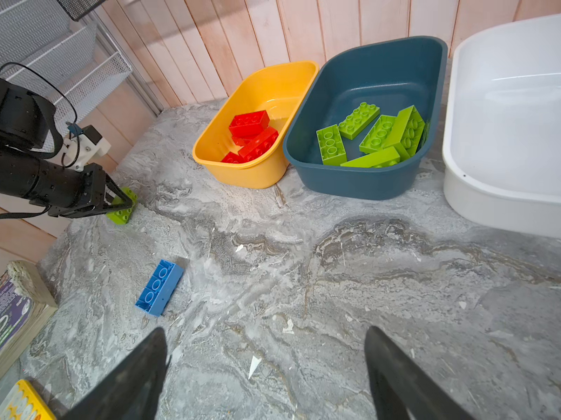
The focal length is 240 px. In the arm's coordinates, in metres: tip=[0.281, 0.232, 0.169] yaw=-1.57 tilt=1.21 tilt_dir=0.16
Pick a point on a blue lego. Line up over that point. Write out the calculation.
Blue lego: pixel (155, 295)
Spot straight below the gripper: (337, 386)
Gap right in the picture ≈ -0.222 m
Gap up in the picture ≈ 0.098 m
Picture right, in the arm's axes = (cos(yaw), sin(yaw)) = (cos(-1.57), sin(-1.57)) = (0.001, -1.000)
Picture up, in the arm's axes = (-sin(yaw), cos(yaw)) = (1.000, 0.001)
Move = gap right × picture right + gap up × picture up = -0.222 × (0.001, -1.000) + 0.098 × (1.000, 0.001) = (0.098, 0.222) m
New position = tip + move = (0.281, 0.232) + (0.098, 0.222) = (0.379, 0.454) m
Distance to move = √(0.098² + 0.222²) = 0.243 m
Lined up already (within 0.02 m)? 0.243 ≥ 0.02, so no
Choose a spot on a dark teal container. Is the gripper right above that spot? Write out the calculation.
Dark teal container: pixel (389, 75)
Spot straight below the gripper: (337, 386)
Gap right in the picture ≈ 0.161 m
Gap up in the picture ≈ 0.384 m
Picture right, in the arm's axes = (cos(yaw), sin(yaw)) = (cos(-1.57), sin(-1.57)) = (0.001, -1.000)
Picture up, in the arm's axes = (-sin(yaw), cos(yaw)) = (1.000, 0.001)
Move = gap right × picture right + gap up × picture up = 0.161 × (0.001, -1.000) + 0.384 × (1.000, 0.001) = (0.384, -0.161) m
New position = tip + move = (0.281, 0.232) + (0.384, -0.161) = (0.665, 0.071) m
Distance to move = √(0.384² + (-0.161)²) = 0.416 m
Lined up (within 0.02 m)? 0.416 ≥ 0.02, so no
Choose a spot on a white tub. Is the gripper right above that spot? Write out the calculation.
White tub: pixel (529, 147)
Spot straight below the gripper: (337, 386)
Gap right in the picture ≈ 0.244 m
Gap up in the picture ≈ 0.192 m
Picture right, in the arm's axes = (cos(yaw), sin(yaw)) = (cos(-1.57), sin(-1.57)) = (0.001, -1.000)
Picture up, in the arm's axes = (-sin(yaw), cos(yaw)) = (1.000, 0.001)
Move = gap right × picture right + gap up × picture up = 0.244 × (0.001, -1.000) + 0.192 × (1.000, 0.001) = (0.192, -0.244) m
New position = tip + move = (0.281, 0.232) + (0.192, -0.244) = (0.473, -0.012) m
Distance to move = √(0.192² + (-0.244)²) = 0.310 m
Lined up (within 0.02 m)? 0.310 ≥ 0.02, so no
